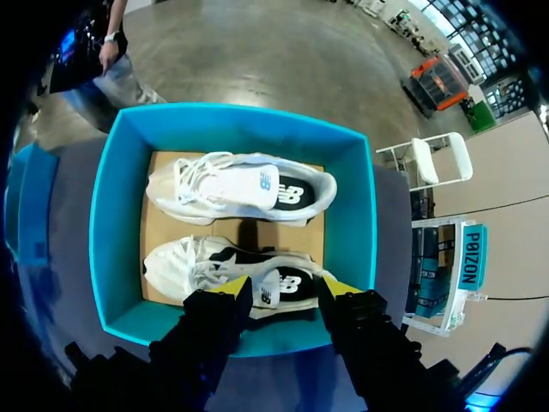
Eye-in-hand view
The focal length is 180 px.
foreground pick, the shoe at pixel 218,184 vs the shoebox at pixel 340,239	The shoe
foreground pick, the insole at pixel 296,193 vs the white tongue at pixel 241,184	The white tongue
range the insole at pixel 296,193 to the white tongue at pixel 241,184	9.7 centimetres
